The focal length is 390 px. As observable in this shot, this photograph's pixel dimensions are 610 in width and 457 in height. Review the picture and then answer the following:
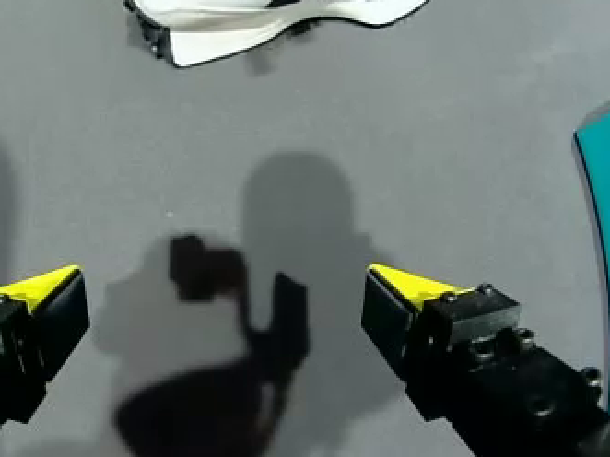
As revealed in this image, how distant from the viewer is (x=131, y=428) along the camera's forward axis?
0.23 m

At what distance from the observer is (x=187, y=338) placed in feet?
0.79

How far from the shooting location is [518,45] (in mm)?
295

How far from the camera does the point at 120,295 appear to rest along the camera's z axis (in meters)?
0.23

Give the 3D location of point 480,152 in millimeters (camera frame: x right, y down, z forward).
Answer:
(139, -51, 281)

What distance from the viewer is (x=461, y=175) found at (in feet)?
0.91

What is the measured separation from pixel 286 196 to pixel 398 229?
3.22 inches

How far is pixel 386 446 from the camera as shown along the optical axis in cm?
26.1

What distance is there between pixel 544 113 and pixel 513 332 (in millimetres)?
296

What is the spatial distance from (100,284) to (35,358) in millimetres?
180

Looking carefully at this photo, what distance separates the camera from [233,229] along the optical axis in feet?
0.81

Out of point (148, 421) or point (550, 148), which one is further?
point (550, 148)

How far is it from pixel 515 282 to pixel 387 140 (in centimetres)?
15.8

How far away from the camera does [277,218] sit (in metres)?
0.25

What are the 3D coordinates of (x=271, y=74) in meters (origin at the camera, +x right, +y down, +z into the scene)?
(-0.021, -0.106, 0.255)

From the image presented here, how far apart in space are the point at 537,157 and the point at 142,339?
1.092 feet

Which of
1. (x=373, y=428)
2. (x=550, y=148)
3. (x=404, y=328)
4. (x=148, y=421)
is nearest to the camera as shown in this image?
(x=404, y=328)

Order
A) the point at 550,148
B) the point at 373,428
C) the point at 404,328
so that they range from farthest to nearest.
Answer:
the point at 550,148, the point at 373,428, the point at 404,328

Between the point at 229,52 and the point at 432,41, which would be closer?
the point at 229,52

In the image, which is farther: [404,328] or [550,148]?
[550,148]

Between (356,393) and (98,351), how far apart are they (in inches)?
6.93

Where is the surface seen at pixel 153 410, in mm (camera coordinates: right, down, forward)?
(-93, 130, 234)

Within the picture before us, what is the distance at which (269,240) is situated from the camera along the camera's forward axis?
0.25 meters
